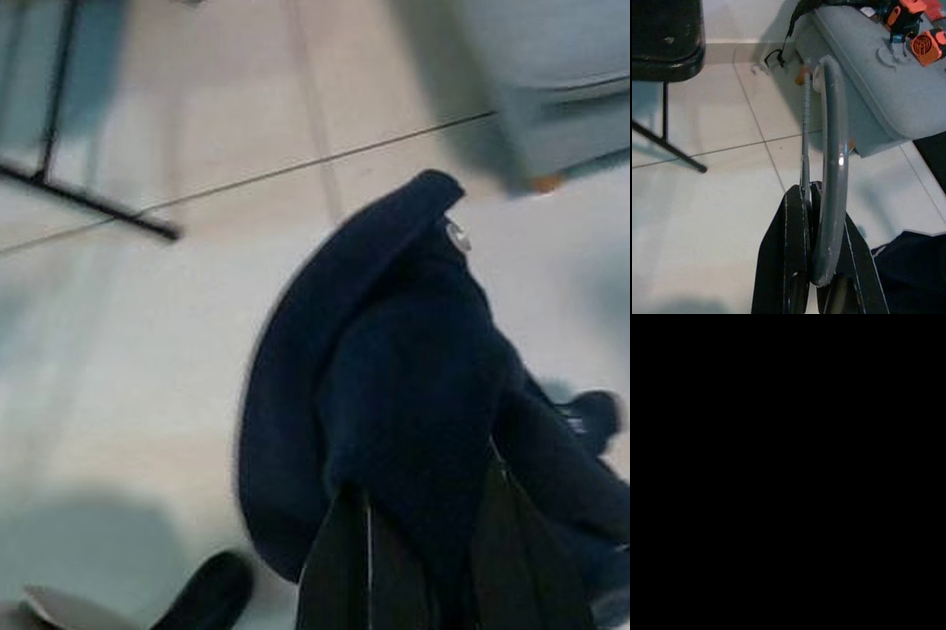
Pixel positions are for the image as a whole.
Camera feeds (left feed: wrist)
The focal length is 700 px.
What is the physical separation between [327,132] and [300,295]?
0.869 m

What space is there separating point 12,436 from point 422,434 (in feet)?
2.925

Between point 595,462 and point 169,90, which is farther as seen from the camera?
point 169,90

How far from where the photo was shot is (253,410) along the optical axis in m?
0.112

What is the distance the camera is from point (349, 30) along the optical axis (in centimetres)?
99.3

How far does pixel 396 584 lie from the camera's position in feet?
0.240

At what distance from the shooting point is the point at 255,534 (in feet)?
0.382

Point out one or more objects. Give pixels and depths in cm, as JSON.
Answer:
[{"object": "dark navy garment", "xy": [396, 388], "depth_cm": 9.2}]

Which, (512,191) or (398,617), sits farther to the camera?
(512,191)

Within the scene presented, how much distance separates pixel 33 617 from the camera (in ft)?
1.463

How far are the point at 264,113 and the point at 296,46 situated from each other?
114 millimetres

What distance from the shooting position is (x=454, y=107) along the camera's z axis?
35.75 inches

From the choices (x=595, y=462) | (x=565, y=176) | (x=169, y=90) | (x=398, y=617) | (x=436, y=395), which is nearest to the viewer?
(x=398, y=617)

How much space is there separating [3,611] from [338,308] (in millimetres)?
416

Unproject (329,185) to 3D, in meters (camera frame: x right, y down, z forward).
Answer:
(0.020, -0.170, 0.920)

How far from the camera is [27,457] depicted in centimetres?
86.9

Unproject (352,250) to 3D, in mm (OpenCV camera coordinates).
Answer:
(6, -10, 112)

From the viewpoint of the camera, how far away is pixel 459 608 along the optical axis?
7.3cm
